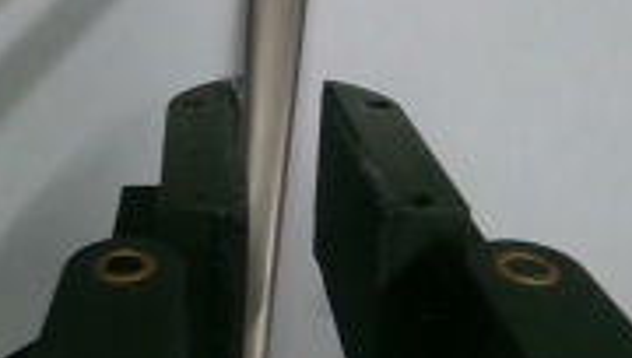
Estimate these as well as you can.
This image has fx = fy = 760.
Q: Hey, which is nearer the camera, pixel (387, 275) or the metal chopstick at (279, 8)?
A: pixel (387, 275)
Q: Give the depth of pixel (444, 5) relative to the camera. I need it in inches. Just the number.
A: 6.2
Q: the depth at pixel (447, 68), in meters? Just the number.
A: 0.152
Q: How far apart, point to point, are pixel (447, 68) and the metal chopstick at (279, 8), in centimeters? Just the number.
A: 3.5
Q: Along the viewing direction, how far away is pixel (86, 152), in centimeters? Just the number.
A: 13.4
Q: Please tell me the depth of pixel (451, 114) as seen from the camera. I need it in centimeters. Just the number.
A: 14.9
